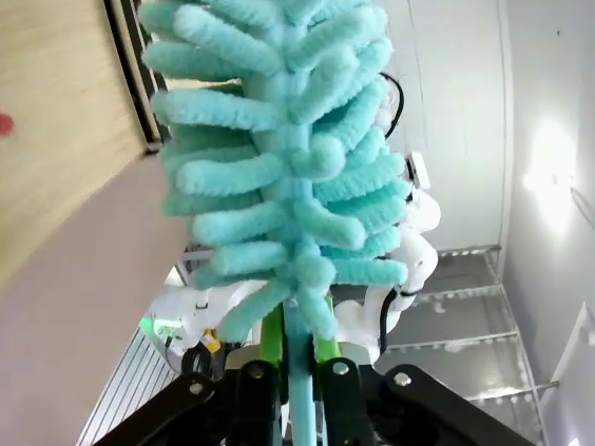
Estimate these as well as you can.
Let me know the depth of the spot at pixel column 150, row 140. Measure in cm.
25.6 centimetres from the camera.
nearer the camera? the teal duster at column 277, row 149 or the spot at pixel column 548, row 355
The teal duster at column 277, row 149 sits closer.
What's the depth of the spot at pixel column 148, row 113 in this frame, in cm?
Somewhere near 24.6 centimetres.
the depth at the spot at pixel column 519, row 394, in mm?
Estimated at 2628 millimetres.
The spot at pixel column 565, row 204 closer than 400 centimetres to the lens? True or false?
True.
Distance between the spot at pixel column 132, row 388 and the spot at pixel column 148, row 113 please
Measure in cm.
Around 82.7 centimetres, point to point.
